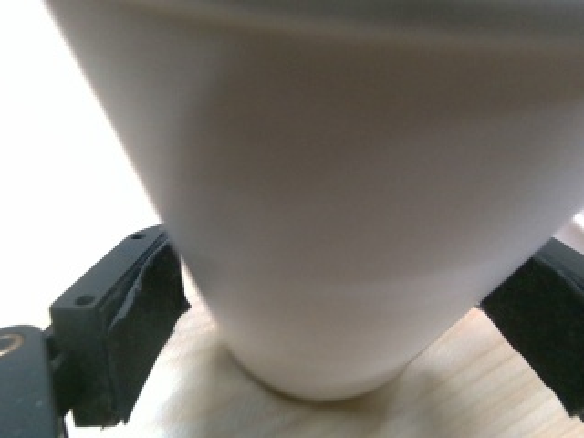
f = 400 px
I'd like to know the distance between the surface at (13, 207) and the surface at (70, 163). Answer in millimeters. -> 29
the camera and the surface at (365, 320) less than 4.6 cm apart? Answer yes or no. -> No.
